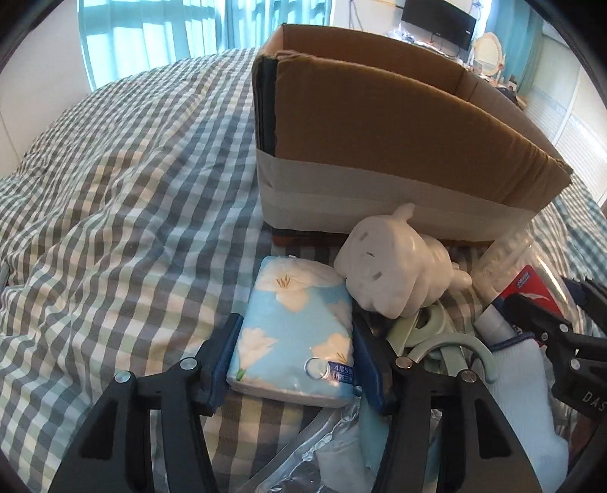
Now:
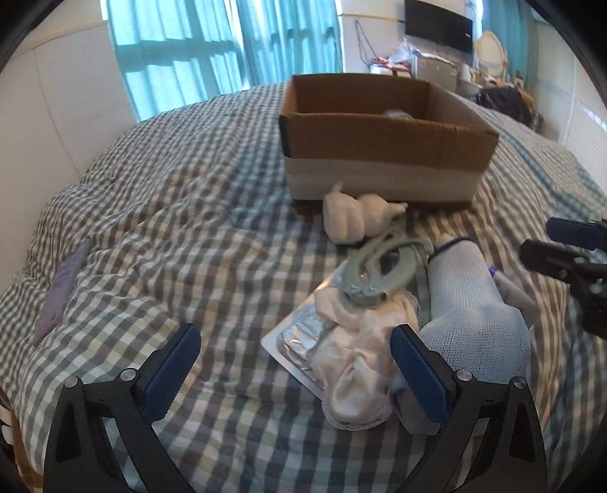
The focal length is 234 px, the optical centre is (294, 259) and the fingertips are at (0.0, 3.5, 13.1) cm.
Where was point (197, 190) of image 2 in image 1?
[120, 196]
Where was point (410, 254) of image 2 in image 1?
[460, 363]
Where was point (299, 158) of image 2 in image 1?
[286, 158]
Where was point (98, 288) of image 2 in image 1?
[7, 362]
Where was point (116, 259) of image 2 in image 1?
[23, 310]
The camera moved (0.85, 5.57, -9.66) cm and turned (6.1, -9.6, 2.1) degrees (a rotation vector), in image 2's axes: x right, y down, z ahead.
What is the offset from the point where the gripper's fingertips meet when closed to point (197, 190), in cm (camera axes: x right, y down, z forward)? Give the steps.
Same point in image 1: (120, 196)
Lens distortion: large, but it mostly cancels out here
Corrected for the turn = (120, 196) rotated by (-6.1, 9.6, -2.1) degrees = (176, 232)
Shift in y = 232 - 190 = 42 px
Pixels from centre = 232 - 259 = -27 px
Depth = (focal length × move down - pixels from centre × move ahead) / shift = (234 × 5.57 - (-27) × (-9.66)) / 42 = (1303.38 - 260.82) / 42 = 1042.56 / 42 = 24.8 cm
Right of the camera ≈ -11.3 cm
Down from the camera ≈ -8.1 cm
From the fingertips = (right, down, depth) - fingertips = (-11.3, -8.1, 24.8) - (0.0, 3.5, 13.1) = (-11.3, -11.6, 11.7) cm
Between the fingers? no
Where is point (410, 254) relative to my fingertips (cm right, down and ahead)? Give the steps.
Same point in image 1: (460, 363)
Lens distortion: too large to triangulate
Depth by eye ≈ 15.5 cm
Right of the camera ≈ 8.4 cm
Down from the camera ≈ -0.4 cm
From the fingertips = (right, down, depth) - fingertips = (8.4, -0.4, 15.5) - (0.0, 3.5, 13.1) = (8.4, -3.9, 2.4) cm
Between the fingers? no
